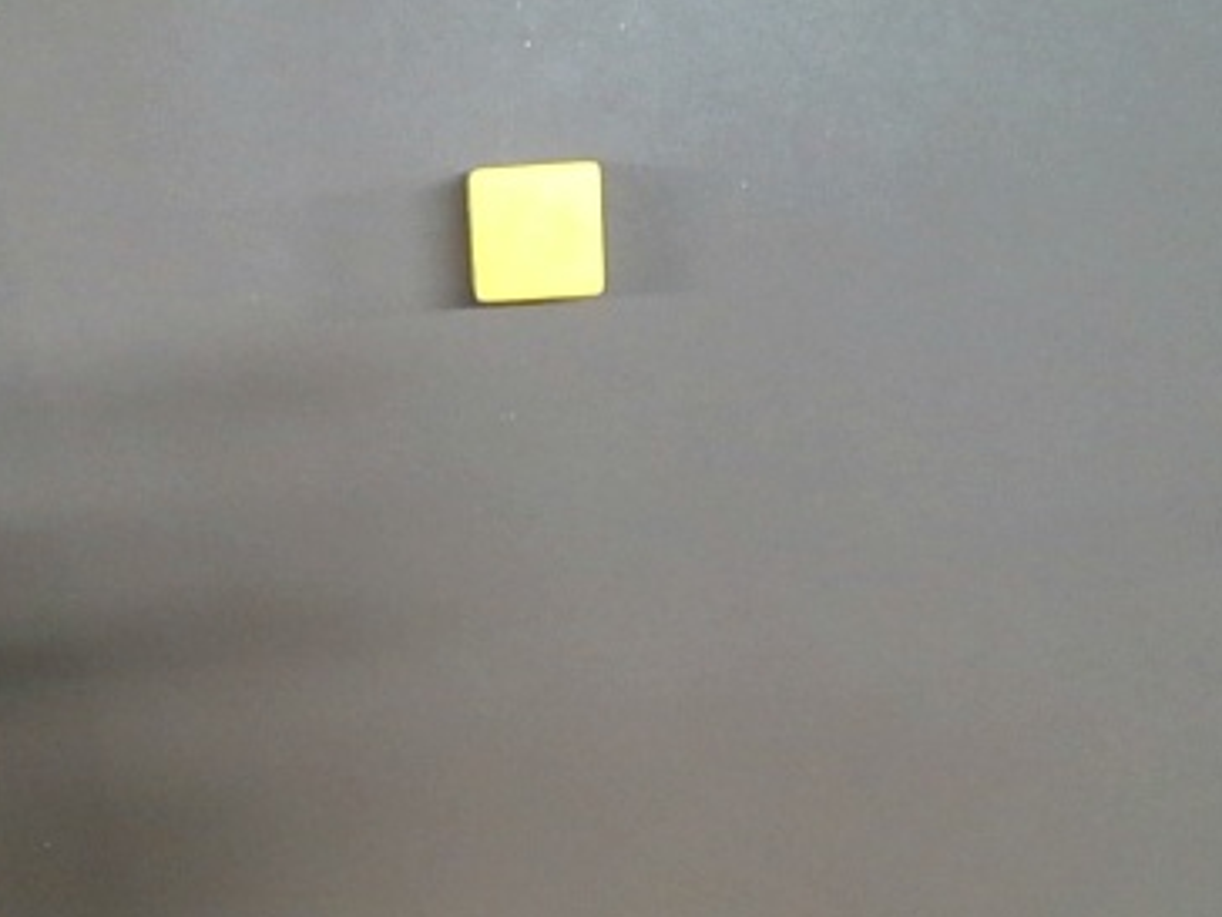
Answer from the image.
(1) Teleop here, how wide is the block so I can set the jaws in metres? Number only.
Solution: 0.050
(2) please estimate depth for the block
[metres] Number only.
Solution: 0.493
